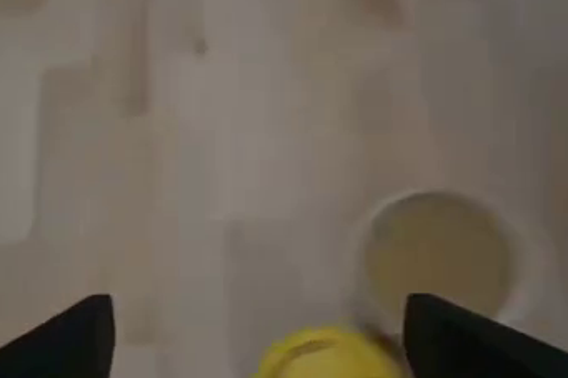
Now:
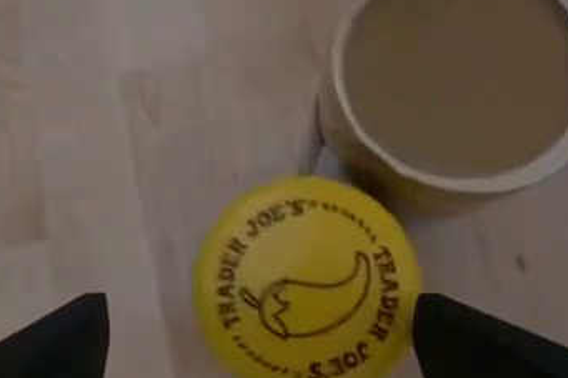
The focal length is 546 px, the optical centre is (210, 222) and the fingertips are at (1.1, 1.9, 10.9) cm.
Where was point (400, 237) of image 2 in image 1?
[390, 371]
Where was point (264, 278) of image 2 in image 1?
out of view
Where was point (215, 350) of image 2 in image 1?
out of view
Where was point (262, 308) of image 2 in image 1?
out of view
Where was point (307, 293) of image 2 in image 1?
out of view
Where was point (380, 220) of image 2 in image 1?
[377, 359]
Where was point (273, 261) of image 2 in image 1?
[303, 377]
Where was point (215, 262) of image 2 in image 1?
[265, 373]
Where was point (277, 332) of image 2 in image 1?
out of view
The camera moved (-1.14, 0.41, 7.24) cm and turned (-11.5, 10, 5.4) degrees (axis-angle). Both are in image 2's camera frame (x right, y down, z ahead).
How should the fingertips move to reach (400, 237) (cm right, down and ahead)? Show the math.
In image 1: (390, 371)
Lens distortion: small
Corrected for the turn = (390, 371) rotated by (11.5, -10, -5.4) degrees = (292, 242)
Disparity in x = 292 − 400 = -108 px
Pixels from centre = 292 − 210 = 82 px
Depth = (focal length × move right − pixels from centre × move ahead) / disparity = (546 × (-1.14) − 82 × 7.24) / (-108) = (-622.44 − 593.68) / (-108) = -1216.12 / (-108) = 11.3 cm
Right of the camera = (x − centre x) × depth / focal length = (400 − 210) × 11.3 / 546 = 3.9 cm
Down from the camera = (y − centre y) × depth / focal length = (237 − 222) × 11.3 / 546 = 0.3 cm
From the fingertips = (right, down, depth) − fingertips = (3.9, 0.3, 11.3) − (1.1, 1.9, 10.9) = (2.8, -1.6, 0.4) cm
If I closed now, would that point be between the fingertips? maybe
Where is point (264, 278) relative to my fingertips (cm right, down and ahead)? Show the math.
In image 1: out of view, so can't triangulate
Depth by eye ≈ 11.4 cm
Right of the camera = (x − centre x) × depth / focal length = (264 − 210) × 11.4 / 546 = 1.1 cm
Down from the camera = (y − centre y) × depth / focal length = (278 − 222) × 11.4 / 546 = 1.2 cm
From the fingertips = (right, down, depth) − fingertips = (1.1, 1.2, 11.4) − (1.1, 1.9, 10.9) = (0.0, -0.7, 0.5) cm
If I closed now, would that point be between the fingertips? maybe
